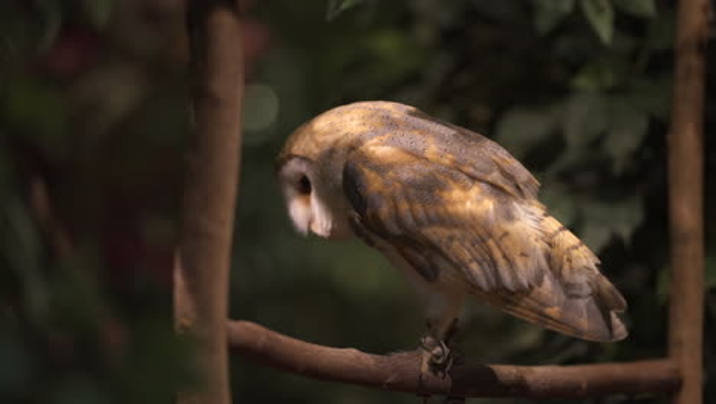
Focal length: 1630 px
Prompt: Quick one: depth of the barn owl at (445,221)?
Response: 4.3 ft

